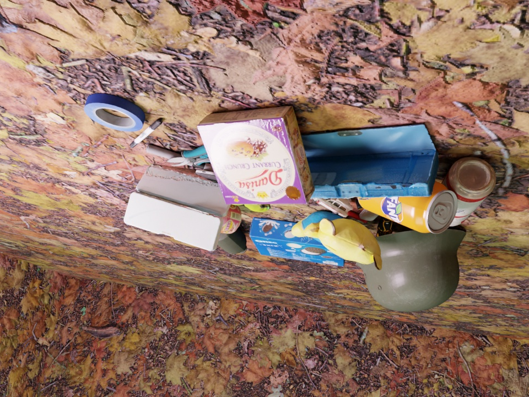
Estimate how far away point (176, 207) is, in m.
0.953
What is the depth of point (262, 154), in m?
0.739
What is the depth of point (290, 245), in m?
1.288
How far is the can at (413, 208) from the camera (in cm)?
78.9
